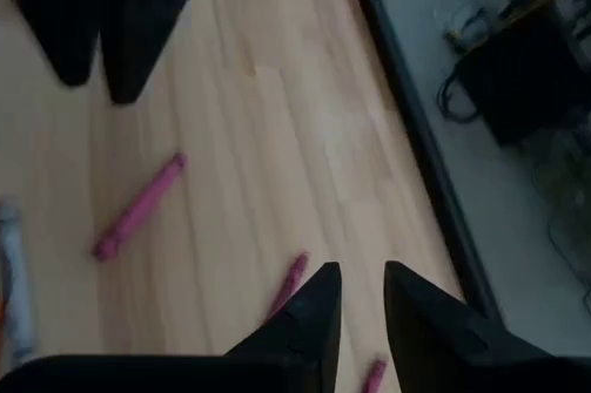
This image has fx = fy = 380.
1. Move the jaws to point at the grey crayon near [15, 283]: how far each way? Reply in plain English.
You point straight at the grey crayon near [15, 283] after moving 149 millimeters left and 32 millimeters down.
2. Could you work out how far sideways the hand has to go to line up with the magenta crayon near [128, 223]? Reply in plain English.
The lateral move that lines the hand up with the magenta crayon near [128, 223] is 118 millimeters left.
3. How much reach is still needed along the approach axis to get level with the grey crayon near [15, 283]? Reply in plain English.
Looking down the gripper's axis, the fingertips are behind the grey crayon near [15, 283] by 49 millimeters.
4. fingertips to the magenta crayon near [128, 223], forward component along the gripper's pointing direction only? Reply in plain English.
The forward offset of the magenta crayon near [128, 223] from the gripper's fingertips along the approach axis is 94 millimeters.
